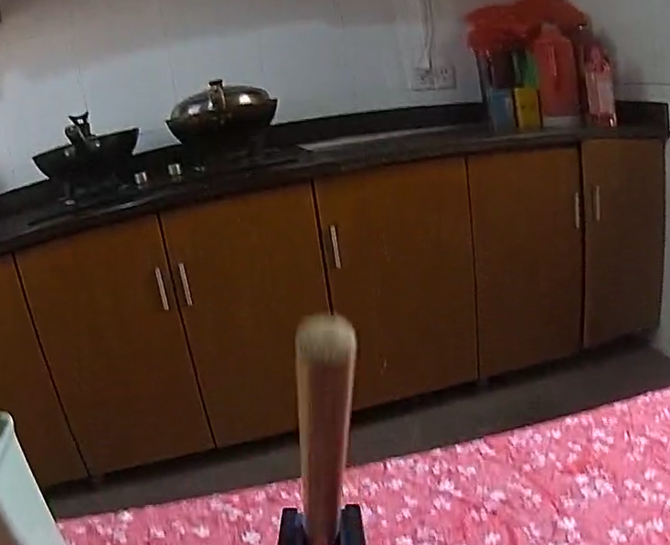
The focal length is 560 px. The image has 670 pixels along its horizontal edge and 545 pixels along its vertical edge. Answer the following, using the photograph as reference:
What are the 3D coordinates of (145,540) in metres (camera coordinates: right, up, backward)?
(-0.138, -0.188, -0.356)

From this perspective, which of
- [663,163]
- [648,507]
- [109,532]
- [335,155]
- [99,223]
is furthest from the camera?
[663,163]

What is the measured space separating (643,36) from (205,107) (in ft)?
4.654

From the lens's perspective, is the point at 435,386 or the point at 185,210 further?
the point at 435,386

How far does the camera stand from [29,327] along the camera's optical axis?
4.184ft

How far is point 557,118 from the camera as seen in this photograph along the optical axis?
173.4cm

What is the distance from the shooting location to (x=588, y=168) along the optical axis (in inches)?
61.06

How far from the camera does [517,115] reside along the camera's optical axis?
1.839 meters

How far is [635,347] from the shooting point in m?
1.846

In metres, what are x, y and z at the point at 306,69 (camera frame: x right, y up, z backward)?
(-0.092, 0.704, -1.863)

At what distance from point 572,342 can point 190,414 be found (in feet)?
3.925

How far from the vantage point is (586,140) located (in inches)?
60.28

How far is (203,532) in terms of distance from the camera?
363mm

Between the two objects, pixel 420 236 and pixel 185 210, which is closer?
pixel 185 210

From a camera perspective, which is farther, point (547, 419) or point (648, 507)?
point (547, 419)

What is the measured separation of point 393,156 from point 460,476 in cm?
111.4

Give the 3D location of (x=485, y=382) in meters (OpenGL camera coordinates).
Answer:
(0.483, -0.340, -1.735)

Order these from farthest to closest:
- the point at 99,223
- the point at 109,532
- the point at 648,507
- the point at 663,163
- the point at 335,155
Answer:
the point at 663,163, the point at 335,155, the point at 99,223, the point at 109,532, the point at 648,507

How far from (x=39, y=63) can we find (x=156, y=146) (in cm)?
52.1

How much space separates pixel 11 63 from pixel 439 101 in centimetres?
150.0

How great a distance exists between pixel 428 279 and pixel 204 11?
1155mm

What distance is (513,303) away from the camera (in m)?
1.608

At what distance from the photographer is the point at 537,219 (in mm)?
1552
